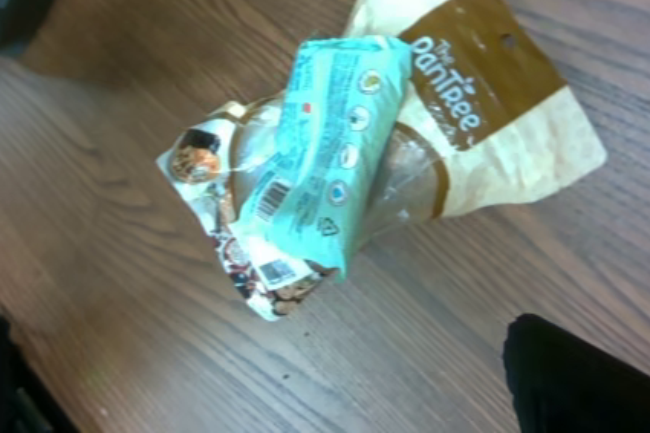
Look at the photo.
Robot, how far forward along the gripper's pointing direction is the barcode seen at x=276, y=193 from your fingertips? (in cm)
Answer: 17.6cm.
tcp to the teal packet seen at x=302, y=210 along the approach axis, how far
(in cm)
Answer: 15.4cm.
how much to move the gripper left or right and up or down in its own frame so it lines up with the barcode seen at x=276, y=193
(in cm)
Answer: Right: 0.3cm and down: 6.6cm.
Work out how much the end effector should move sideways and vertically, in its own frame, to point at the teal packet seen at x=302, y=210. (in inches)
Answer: Right: 0.6in and down: 2.5in.
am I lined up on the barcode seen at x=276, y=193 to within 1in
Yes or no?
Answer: No.
